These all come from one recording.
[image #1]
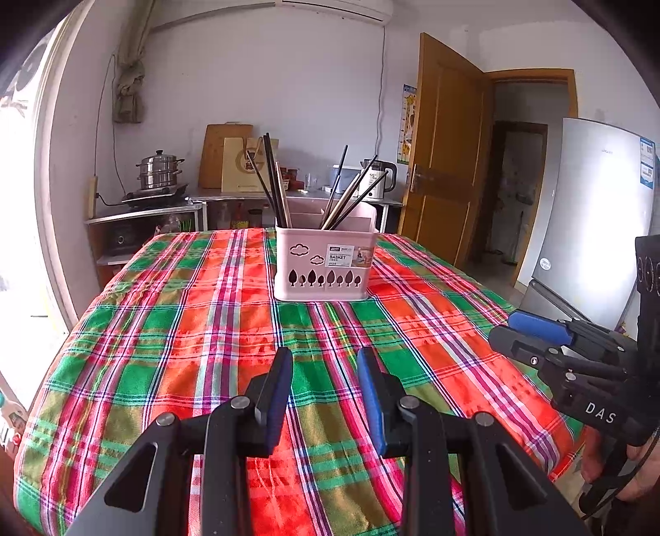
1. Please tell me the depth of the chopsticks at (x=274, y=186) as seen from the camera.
29.6 cm
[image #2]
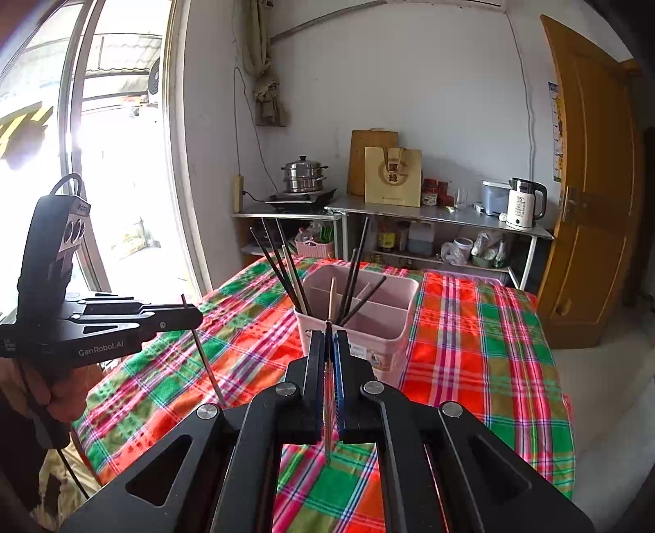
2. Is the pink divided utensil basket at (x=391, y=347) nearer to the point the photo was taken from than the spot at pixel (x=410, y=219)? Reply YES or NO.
YES
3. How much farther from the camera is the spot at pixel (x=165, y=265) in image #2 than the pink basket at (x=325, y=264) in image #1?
220.1 cm
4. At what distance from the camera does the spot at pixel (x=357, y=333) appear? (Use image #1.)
31.8 cm
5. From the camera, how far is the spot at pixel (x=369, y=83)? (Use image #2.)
126.2 cm
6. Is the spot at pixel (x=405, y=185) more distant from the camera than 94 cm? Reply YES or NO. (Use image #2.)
YES
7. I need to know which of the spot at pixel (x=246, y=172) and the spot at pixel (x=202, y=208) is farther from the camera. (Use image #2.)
the spot at pixel (x=246, y=172)
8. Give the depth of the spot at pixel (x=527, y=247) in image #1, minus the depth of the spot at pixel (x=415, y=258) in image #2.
70.3 cm
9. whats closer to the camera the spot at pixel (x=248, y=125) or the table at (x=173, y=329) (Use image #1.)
the table at (x=173, y=329)
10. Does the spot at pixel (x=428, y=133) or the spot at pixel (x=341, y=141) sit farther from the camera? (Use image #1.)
the spot at pixel (x=341, y=141)
